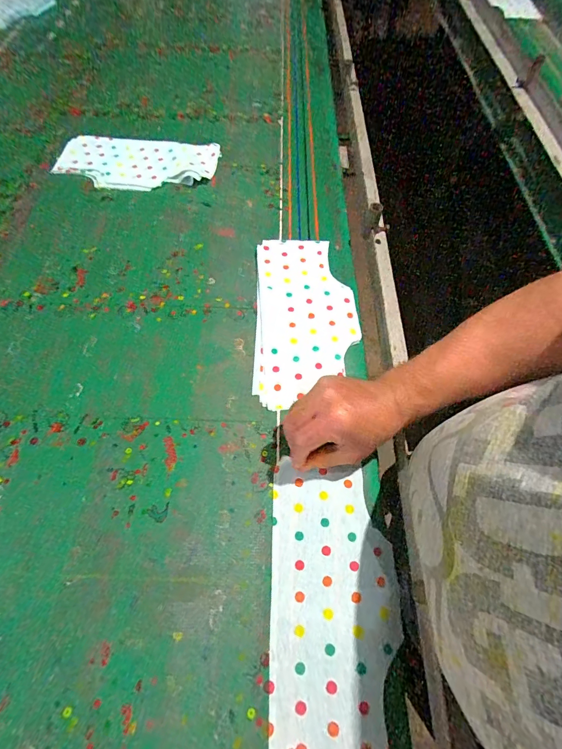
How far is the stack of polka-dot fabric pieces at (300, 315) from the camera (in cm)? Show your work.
Edges: (291, 240), (286, 411)
Real size: about 24.7 cm
Apparent size = sqrt((291 - 286)^2 + (411 - 240)^2) = 171 px
Focal length: about 360 px
Depth = focal length * real size / apparent size = 360 * 24.7 / 171 = 52.0 cm
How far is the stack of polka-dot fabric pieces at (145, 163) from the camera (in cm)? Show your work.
Edges: (56, 160), (216, 169)
Real size: about 30.2 cm
Apparent size = sqrt((216 - 56)^2 + (169 - 160)^2) = 160 px
Depth = focal length * real size / apparent size = 360 * 30.2 / 160 = 68.0 cm
